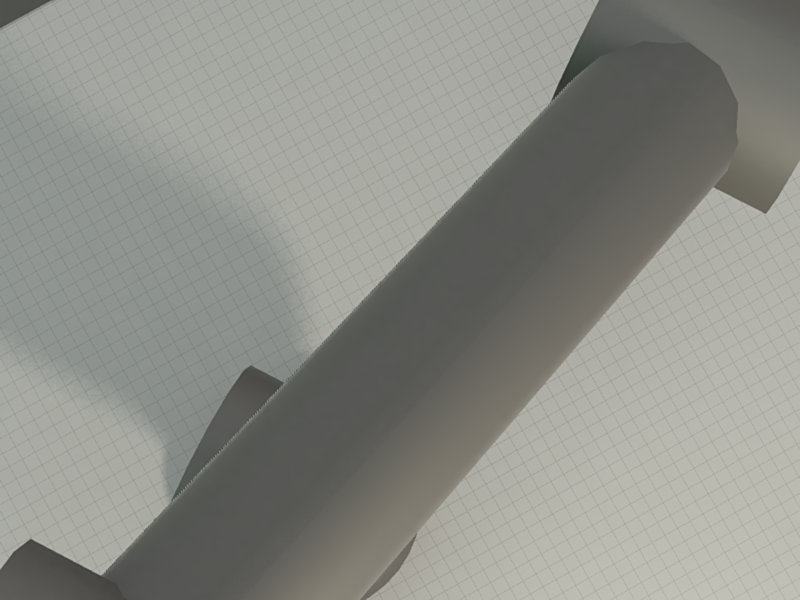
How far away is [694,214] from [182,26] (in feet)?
1.01

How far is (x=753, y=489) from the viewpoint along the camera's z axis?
136.4cm

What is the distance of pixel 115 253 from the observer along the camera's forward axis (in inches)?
54.36

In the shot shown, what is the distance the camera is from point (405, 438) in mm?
864

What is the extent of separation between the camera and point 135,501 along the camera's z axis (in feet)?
4.48

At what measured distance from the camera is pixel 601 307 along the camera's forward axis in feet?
3.10

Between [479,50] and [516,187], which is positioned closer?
[516,187]

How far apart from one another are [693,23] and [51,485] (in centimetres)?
53.5

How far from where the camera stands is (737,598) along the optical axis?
1.36 m

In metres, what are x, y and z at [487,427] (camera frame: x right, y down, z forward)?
(0.032, 0.046, 0.895)

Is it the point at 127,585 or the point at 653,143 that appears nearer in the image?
the point at 127,585

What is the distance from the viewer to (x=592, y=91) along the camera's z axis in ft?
3.19

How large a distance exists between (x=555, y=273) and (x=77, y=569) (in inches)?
8.62

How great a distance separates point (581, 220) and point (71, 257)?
1.695 ft

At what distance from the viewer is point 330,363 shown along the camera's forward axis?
0.88 meters

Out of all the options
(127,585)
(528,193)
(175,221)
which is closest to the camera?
(127,585)

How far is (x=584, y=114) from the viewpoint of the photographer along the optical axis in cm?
96.3

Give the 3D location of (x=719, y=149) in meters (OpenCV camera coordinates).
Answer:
(0.128, -0.060, 0.987)

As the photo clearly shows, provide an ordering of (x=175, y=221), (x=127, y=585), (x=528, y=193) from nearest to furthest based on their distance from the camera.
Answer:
(x=127, y=585) → (x=528, y=193) → (x=175, y=221)

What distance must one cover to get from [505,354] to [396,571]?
0.45 m

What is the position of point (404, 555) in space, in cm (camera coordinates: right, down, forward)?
(0.2, 13.8, 133.0)

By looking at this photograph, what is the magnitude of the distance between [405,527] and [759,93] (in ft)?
0.81
